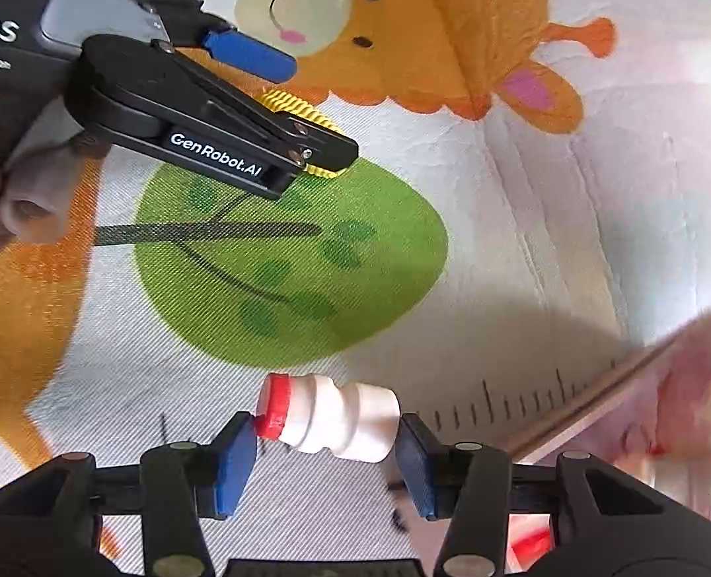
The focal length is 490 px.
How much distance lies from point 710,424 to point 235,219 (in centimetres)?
24.4

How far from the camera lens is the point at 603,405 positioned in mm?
178

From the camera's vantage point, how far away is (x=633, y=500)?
71 millimetres

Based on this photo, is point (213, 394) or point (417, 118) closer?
point (213, 394)

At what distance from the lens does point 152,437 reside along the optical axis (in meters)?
0.189

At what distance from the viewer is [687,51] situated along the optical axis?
0.822 ft

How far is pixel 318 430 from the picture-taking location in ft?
0.430

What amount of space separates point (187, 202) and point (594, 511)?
0.744 feet

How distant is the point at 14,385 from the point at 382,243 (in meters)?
0.199

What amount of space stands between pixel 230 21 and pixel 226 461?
332mm

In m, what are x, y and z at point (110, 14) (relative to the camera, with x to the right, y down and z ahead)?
(-0.090, -0.104, 0.148)

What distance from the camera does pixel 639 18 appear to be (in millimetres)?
263

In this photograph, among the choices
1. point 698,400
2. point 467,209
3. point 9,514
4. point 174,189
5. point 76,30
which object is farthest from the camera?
point 467,209

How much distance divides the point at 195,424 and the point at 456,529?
0.513ft

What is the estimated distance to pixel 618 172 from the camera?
29.4 cm

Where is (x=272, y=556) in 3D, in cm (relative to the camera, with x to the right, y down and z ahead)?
(-3.3, 11.2, 18.2)

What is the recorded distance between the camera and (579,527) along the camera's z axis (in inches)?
2.51

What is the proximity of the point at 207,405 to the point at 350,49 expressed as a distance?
10.81 inches

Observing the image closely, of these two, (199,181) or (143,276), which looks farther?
(199,181)

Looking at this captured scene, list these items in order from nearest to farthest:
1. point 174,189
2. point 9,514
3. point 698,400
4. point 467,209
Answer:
point 9,514 → point 698,400 → point 174,189 → point 467,209

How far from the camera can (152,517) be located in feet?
0.213

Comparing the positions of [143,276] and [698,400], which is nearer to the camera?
[698,400]

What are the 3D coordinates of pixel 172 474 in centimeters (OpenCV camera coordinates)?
(-3.2, 3.3, 7.9)
